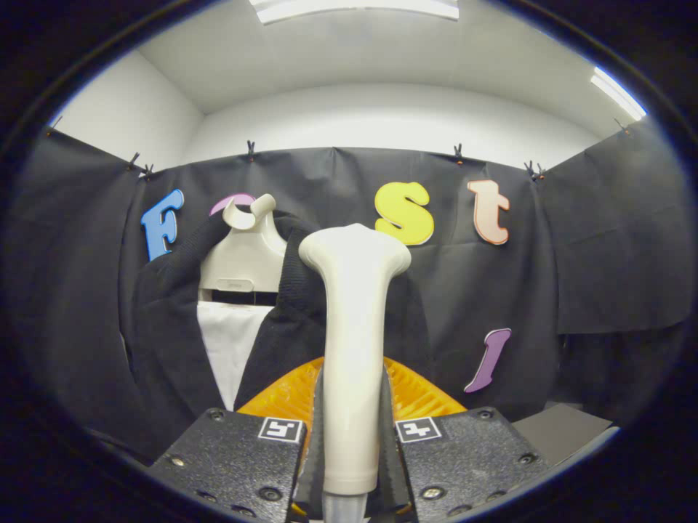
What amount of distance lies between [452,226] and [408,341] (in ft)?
2.049

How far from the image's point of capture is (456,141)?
0.819m

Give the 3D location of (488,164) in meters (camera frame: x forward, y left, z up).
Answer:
(0.771, -0.578, 0.471)

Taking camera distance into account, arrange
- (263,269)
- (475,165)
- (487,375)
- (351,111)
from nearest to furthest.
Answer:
(263,269), (487,375), (475,165), (351,111)

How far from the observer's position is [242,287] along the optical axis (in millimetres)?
234

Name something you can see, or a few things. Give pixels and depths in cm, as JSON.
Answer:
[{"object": "cream mannequin form", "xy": [245, 254], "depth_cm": 24.7}, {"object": "white panel", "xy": [229, 349], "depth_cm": 20.5}, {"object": "cream garment steamer", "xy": [352, 327], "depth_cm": 11.9}, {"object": "dark jacket", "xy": [175, 334], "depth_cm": 19.5}]

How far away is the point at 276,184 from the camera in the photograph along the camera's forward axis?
29.83 inches

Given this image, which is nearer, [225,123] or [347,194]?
[347,194]

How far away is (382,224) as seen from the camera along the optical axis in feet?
2.367

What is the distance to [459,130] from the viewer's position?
0.835m

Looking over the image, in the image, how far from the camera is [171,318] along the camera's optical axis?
199mm

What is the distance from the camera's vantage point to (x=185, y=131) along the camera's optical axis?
96.9 centimetres

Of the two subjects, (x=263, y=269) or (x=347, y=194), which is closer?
(x=263, y=269)

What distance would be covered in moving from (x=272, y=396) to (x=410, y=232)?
694 millimetres

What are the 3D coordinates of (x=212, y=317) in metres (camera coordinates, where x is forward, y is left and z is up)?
(0.212, 0.146, -0.068)

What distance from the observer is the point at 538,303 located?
659 millimetres

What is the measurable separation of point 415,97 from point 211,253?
1.298m

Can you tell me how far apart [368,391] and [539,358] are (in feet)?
3.207
